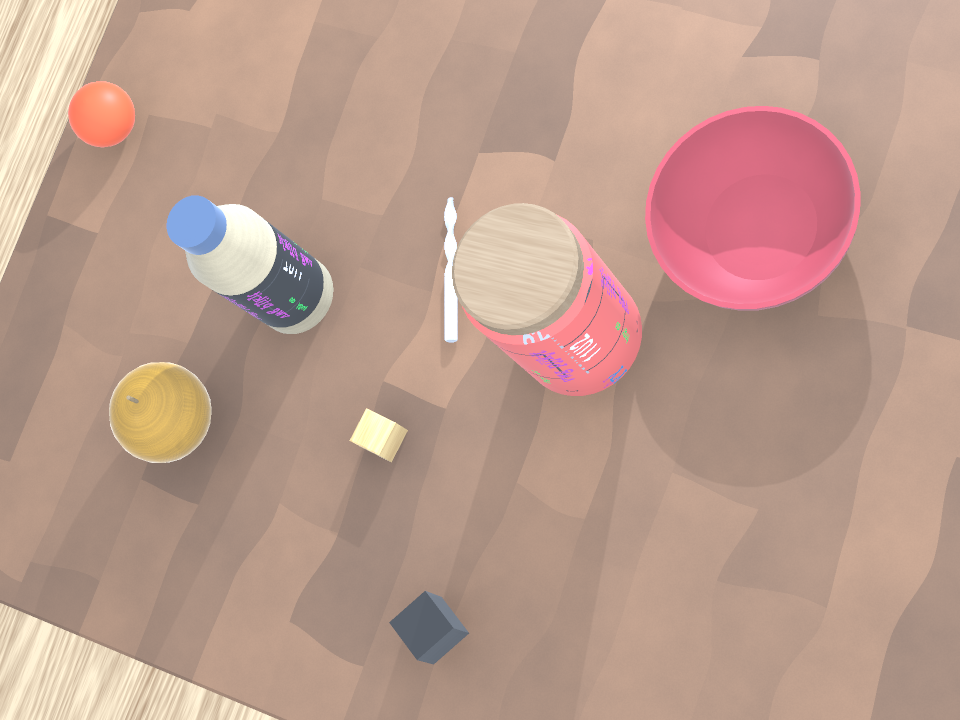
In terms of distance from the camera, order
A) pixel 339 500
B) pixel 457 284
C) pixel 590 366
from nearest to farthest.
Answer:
1. pixel 457 284
2. pixel 590 366
3. pixel 339 500

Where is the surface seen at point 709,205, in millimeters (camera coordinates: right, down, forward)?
(132, -89, 946)

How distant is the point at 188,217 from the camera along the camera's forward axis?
899 mm

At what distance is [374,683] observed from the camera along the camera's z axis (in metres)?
0.941

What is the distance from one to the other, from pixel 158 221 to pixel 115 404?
5.75 inches

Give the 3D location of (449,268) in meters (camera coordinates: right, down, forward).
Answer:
(-0.018, -0.055, 0.987)

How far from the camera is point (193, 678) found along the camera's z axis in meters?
0.978

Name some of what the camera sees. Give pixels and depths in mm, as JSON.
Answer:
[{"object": "bowl", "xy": [753, 208], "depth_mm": 938}]

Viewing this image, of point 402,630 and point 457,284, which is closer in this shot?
point 457,284

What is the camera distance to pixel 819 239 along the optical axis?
3.015 feet

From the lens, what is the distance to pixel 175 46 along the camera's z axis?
110.2 centimetres

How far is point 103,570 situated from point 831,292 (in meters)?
0.470

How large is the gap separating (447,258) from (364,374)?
0.282ft

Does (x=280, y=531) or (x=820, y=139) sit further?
(x=280, y=531)

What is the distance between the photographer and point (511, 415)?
0.957 meters

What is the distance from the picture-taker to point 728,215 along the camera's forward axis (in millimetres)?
942

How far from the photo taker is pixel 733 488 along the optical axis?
0.904 metres

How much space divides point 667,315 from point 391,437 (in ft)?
0.573
